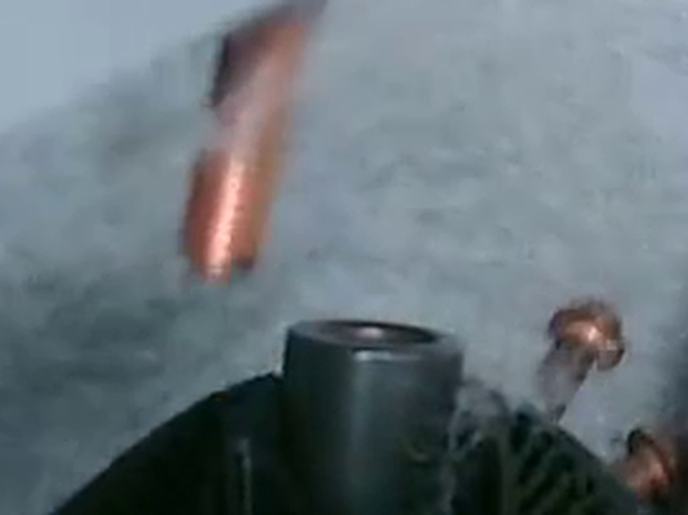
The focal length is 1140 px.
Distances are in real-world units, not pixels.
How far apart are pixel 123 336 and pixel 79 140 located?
0.109 meters

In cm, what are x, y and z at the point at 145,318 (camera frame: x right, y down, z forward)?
(-5.4, 1.7, 32.2)

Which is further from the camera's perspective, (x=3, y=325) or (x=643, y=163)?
(x=643, y=163)

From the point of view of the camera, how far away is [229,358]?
0.307 m

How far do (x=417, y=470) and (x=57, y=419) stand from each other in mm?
196

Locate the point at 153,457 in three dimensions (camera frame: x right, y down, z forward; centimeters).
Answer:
(-1.8, 1.9, 10.9)

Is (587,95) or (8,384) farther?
(587,95)

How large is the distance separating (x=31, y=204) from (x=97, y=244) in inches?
1.29

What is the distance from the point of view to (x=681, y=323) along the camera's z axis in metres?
0.314

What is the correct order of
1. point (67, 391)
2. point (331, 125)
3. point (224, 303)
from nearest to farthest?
point (67, 391), point (224, 303), point (331, 125)

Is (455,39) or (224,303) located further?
(455,39)

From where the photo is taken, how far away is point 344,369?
0.361 ft

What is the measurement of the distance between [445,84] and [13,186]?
0.159 metres

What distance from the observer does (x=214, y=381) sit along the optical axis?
0.301m

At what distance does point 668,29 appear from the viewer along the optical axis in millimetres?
462

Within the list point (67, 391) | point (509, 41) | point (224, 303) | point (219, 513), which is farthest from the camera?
point (509, 41)

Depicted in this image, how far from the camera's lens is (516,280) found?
332 millimetres

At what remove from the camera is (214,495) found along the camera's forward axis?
10.9 cm

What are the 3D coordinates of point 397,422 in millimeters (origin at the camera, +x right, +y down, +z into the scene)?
(5, 16, 111)

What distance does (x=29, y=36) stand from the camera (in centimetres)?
7.6

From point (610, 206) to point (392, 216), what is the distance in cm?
7.0

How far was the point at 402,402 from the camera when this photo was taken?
0.110 meters

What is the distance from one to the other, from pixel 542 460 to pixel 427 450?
1.1 centimetres
